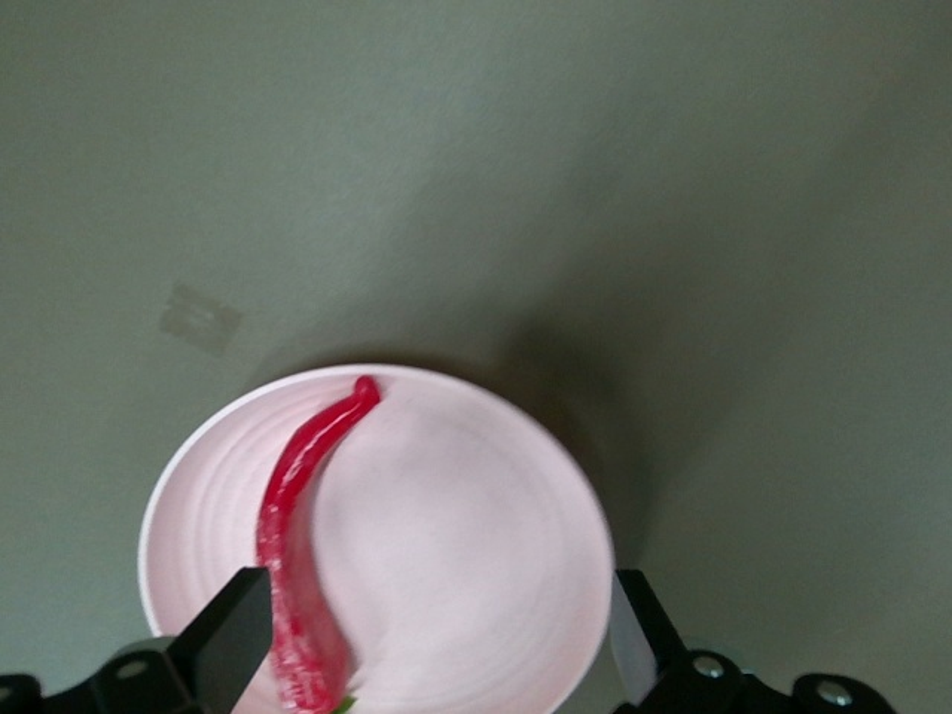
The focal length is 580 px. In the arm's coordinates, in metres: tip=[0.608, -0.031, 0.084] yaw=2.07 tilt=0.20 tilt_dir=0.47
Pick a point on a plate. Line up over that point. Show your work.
Plate: at (464, 543)
Going straight down, the gripper lands at: (456, 451)
Offset right in the picture ≈ 0.002 m
Offset up in the picture ≈ -0.045 m
Picture right, in the arm's axes = (cos(yaw), sin(yaw)) = (cos(2.07), sin(2.07)) = (-0.479, 0.878)
Picture up, in the arm's axes = (-sin(yaw), cos(yaw)) = (-0.878, -0.479)
Move = offset right × picture right + offset up × picture up = 0.002 × (-0.479, 0.878) + (-0.045) × (-0.878, -0.479) = (0.039, 0.023) m
New position = tip + move = (0.608, -0.031) + (0.039, 0.023) = (0.647, -0.008) m
Distance to move = √(0.039² + 0.023²) = 0.045 m
Lined up to begin with (within 0.02 m)? 0.045 ≥ 0.02, so no
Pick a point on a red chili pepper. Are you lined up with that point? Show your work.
Red chili pepper: at (308, 650)
Going straight down, the gripper lands at: (456, 451)
Offset right in the picture ≈ -0.066 m
Offset up in the picture ≈ -0.079 m
Picture right, in the arm's axes = (cos(yaw), sin(yaw)) = (cos(2.07), sin(2.07)) = (-0.479, 0.878)
Picture up, in the arm's axes = (-sin(yaw), cos(yaw)) = (-0.878, -0.479)
Move = offset right × picture right + offset up × picture up = -0.066 × (-0.479, 0.878) + (-0.079) × (-0.878, -0.479) = (0.101, -0.020) m
New position = tip + move = (0.608, -0.031) + (0.101, -0.020) = (0.709, -0.051) m
Distance to move = √(0.101² + (-0.020)²) = 0.103 m
Lined up (within 0.02 m)? 0.103 ≥ 0.02, so no
